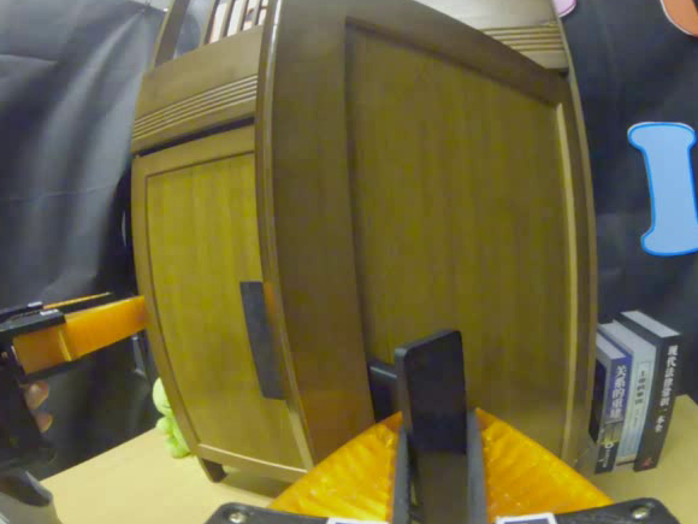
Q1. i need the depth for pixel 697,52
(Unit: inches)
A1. 13.1 inches.

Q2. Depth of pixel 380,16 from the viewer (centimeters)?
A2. 13.8 centimeters.

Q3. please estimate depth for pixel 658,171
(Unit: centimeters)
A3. 39.5 centimeters.

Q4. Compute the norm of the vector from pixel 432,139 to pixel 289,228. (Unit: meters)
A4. 0.079 meters.

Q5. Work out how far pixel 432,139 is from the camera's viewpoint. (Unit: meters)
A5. 0.157 meters.

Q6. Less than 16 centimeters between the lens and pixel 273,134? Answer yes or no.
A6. Yes.

